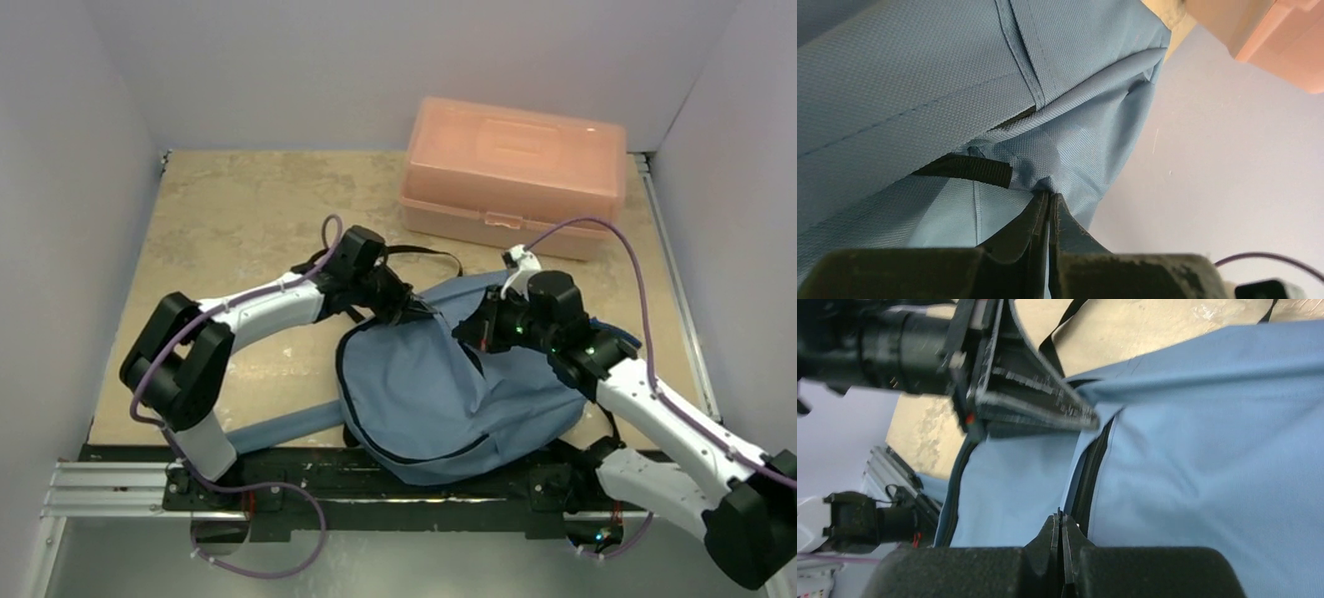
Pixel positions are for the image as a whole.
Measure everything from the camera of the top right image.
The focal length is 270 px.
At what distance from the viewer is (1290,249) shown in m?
0.55

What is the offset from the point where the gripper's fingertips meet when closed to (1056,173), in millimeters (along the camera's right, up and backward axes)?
(3, 12, -2)

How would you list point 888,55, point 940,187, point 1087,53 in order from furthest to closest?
1. point 1087,53
2. point 940,187
3. point 888,55

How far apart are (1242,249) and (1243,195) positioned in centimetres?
12.3

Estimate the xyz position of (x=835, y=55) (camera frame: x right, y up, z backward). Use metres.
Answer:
(-0.075, 0.031, -0.087)

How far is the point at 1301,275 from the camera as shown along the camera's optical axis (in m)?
0.55

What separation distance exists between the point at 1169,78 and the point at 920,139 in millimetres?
614

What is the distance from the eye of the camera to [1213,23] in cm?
34.7

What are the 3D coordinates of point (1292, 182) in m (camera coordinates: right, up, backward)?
(0.461, -0.065, -0.534)

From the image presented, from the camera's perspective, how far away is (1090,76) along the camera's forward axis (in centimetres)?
16.8

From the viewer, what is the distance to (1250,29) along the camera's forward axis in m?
0.29

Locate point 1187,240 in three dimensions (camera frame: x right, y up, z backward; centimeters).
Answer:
(29.7, -21.5, -64.0)

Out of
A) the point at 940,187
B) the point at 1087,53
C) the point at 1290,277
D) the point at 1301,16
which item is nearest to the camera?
the point at 940,187

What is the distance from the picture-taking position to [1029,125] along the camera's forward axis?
138 mm

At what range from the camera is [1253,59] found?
1.128 ft

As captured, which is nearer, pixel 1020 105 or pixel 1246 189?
pixel 1020 105

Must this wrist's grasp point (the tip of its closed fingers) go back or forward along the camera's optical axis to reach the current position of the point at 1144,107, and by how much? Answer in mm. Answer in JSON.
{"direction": "forward", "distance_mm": 82}

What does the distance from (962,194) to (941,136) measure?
0.04 metres

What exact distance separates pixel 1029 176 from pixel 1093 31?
94mm

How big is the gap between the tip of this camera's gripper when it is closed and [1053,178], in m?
0.009

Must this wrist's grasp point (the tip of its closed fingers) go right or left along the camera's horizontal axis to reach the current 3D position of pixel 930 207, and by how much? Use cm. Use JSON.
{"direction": "left", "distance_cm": 5.8}

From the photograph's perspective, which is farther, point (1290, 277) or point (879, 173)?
point (1290, 277)

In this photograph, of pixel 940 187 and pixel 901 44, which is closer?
pixel 901 44

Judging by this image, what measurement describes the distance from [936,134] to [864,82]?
29 mm

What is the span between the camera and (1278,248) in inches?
21.94

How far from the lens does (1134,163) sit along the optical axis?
67.8 centimetres
